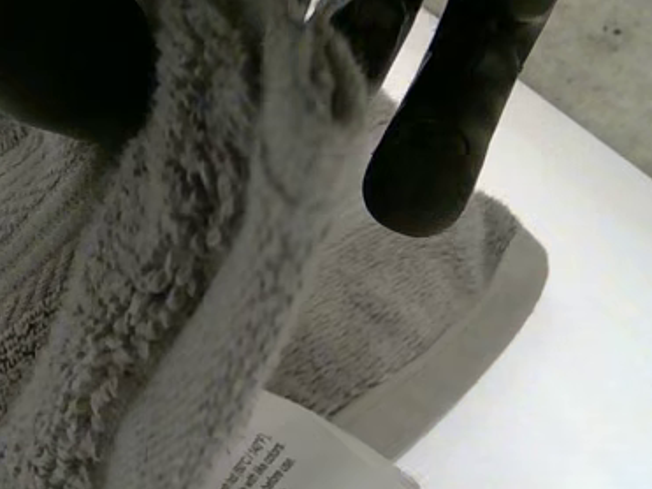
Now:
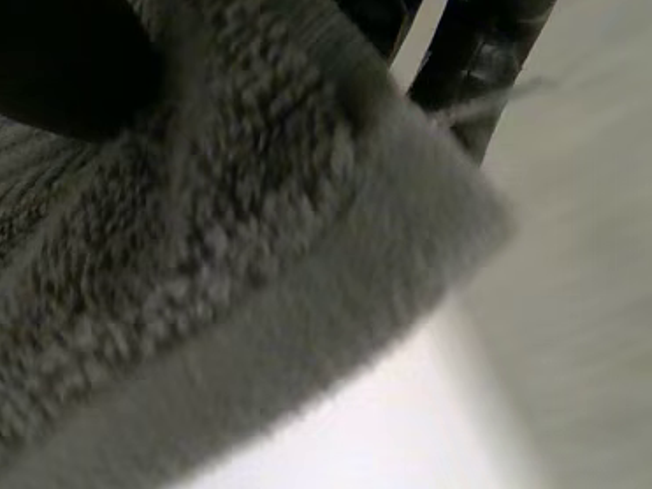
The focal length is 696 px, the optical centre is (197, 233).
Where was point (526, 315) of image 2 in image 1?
out of view
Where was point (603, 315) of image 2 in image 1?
out of view
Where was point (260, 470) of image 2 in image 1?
out of view
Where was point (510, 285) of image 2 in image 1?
out of view
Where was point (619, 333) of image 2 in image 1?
out of view
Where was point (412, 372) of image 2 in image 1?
out of view
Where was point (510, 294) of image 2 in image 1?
out of view
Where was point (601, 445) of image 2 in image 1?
out of view
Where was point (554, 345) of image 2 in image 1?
out of view
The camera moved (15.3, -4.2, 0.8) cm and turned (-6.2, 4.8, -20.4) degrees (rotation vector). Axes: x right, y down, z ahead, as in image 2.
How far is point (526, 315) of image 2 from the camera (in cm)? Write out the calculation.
Same point in image 1: out of view, so can't triangulate
Depth by eye ≈ 56.7 cm
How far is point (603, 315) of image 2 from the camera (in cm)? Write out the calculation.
Same point in image 1: out of view, so can't triangulate
Depth by eye ≈ 53.2 cm
